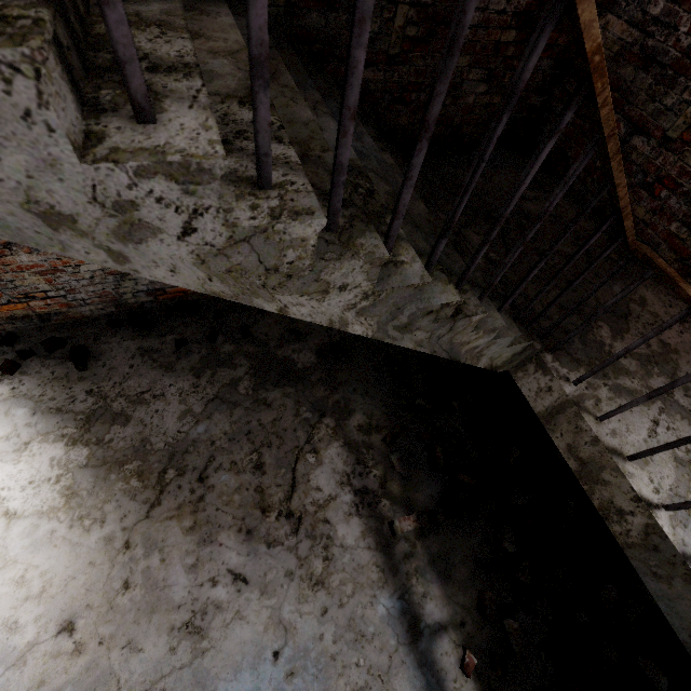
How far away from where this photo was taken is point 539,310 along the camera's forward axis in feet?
8.09

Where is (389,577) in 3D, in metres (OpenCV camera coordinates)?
(0.38, 2.01, 3.00)

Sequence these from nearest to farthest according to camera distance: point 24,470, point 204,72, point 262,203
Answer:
point 262,203 → point 204,72 → point 24,470

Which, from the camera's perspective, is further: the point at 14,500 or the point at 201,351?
the point at 201,351

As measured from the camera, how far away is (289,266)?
865mm

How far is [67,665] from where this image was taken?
2428 mm

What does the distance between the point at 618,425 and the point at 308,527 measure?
2.51 meters

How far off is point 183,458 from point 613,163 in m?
3.61

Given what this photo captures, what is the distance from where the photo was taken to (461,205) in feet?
3.47

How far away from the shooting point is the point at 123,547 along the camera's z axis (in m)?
2.83

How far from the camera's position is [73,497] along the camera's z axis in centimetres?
297

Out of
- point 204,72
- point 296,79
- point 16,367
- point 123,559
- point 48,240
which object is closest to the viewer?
point 48,240

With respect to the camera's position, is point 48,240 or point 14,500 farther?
point 14,500

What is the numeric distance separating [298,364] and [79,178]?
3468 mm

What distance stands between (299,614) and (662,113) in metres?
4.85

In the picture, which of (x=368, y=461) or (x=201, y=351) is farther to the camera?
(x=201, y=351)

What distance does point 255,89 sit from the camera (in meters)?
0.63

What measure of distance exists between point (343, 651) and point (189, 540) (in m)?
1.52

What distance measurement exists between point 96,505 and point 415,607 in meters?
2.84

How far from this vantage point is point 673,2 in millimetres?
2484

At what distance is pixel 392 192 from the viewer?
1619mm

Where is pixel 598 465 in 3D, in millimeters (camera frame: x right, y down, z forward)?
(1476, 702, 2014)

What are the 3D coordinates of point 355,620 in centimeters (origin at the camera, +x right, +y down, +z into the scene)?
(8, 223, 280)
